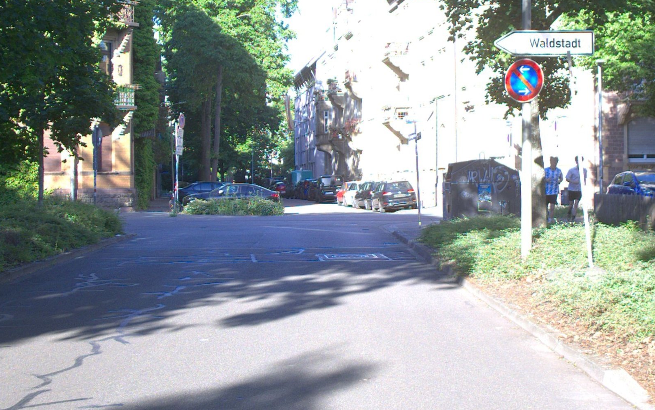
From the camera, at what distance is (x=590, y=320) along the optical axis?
44.9 ft

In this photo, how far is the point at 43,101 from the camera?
107ft

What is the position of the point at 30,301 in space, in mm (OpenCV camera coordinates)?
(-3861, 1251, 18200)

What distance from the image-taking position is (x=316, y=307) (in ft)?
55.8

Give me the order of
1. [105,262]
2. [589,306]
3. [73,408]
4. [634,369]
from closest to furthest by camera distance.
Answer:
[73,408], [634,369], [589,306], [105,262]

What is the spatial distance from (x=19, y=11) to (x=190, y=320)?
751 centimetres

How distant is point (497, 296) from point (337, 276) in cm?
509

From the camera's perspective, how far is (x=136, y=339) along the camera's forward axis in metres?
13.7

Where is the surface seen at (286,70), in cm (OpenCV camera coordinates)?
(-231, -756, 7932)

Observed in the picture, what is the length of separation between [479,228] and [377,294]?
828cm

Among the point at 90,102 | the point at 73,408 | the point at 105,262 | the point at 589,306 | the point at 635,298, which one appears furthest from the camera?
the point at 90,102

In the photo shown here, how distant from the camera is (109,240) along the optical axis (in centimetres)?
3130

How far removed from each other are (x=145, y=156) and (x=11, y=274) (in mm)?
40518

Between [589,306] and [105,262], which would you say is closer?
[589,306]

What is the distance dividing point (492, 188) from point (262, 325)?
18.0m

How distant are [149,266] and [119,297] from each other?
268 inches

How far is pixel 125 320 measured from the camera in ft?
51.0

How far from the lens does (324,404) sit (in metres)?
9.76

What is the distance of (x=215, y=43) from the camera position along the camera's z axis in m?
77.9

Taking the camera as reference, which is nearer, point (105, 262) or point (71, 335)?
point (71, 335)

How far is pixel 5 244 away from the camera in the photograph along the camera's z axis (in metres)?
24.9

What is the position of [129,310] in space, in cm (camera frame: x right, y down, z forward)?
(-232, 123, 1647)

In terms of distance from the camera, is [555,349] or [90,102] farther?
[90,102]
